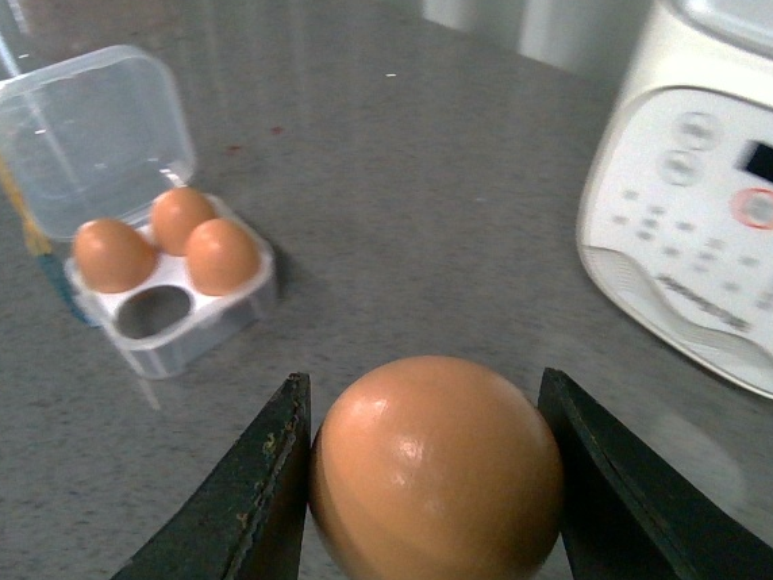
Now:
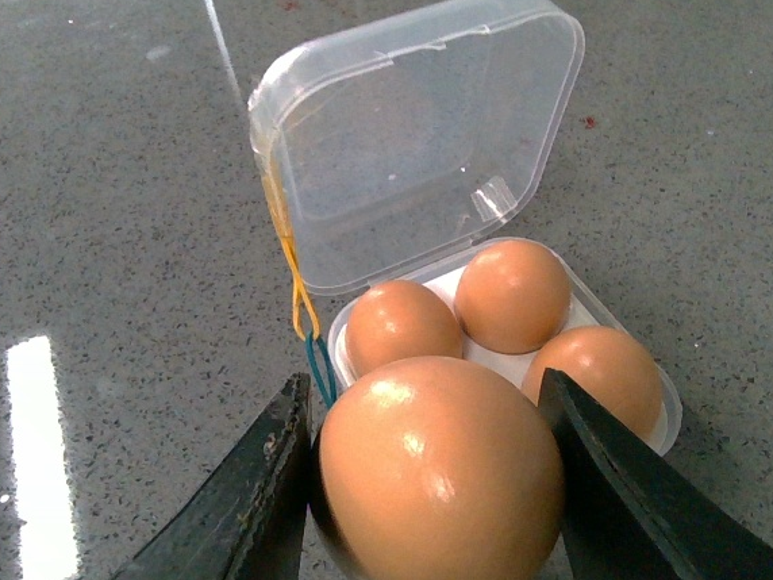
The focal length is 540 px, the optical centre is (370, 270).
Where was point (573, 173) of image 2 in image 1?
[262, 162]
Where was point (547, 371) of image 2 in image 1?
on the gripper
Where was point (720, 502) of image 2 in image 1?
[319, 312]
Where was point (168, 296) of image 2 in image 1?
out of view
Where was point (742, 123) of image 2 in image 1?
[373, 118]
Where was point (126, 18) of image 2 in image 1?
out of view
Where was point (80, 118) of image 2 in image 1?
out of view
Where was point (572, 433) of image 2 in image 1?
on the gripper
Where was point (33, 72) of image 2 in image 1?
out of view
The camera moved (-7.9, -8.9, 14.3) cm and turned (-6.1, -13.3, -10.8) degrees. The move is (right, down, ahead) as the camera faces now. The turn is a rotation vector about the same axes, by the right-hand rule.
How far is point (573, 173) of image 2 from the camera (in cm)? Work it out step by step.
Same point in image 1: (262, 162)
Lens distortion: small
With the camera's turn undone = (262, 162) rotated by (6.1, 13.3, 10.8) degrees = (415, 96)
Shift in x = 415 - 573 = -158 px
Pixels from centre = 415 - 370 = 45 px
Depth = (focal length * move right - pixels from centre * move ahead) / shift = (540 * (-7.9) - 45 * 14.3) / (-158) = (-4266 - 643.5) / (-158) = -4909.5 / (-158) = 31.1 cm
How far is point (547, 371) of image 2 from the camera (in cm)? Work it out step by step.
Same point in image 1: it moves with the camera, so can't triangulate
Depth by eye ≈ 9.9 cm
